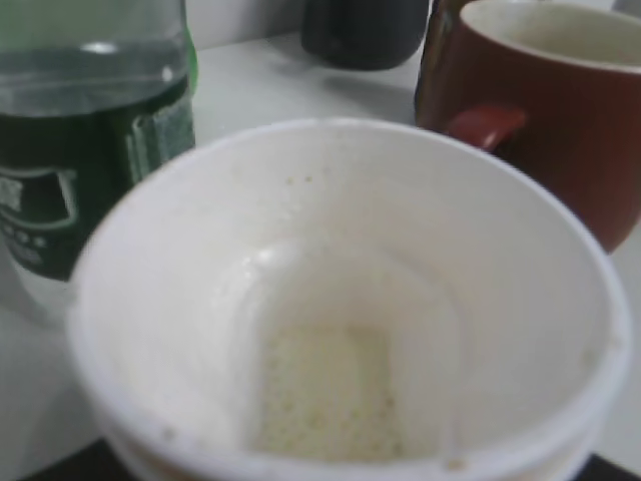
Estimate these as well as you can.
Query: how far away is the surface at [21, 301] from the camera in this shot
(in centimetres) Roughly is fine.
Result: Somewhere near 16 centimetres.
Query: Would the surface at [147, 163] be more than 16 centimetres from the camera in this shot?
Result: nope
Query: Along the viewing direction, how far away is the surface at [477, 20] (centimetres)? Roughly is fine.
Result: 19 centimetres, roughly.
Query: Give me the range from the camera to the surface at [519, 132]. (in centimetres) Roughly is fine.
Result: About 15 centimetres from the camera.
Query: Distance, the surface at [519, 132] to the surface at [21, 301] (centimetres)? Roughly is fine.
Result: Around 17 centimetres.
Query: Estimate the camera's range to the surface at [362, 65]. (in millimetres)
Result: I'd estimate 347 millimetres.
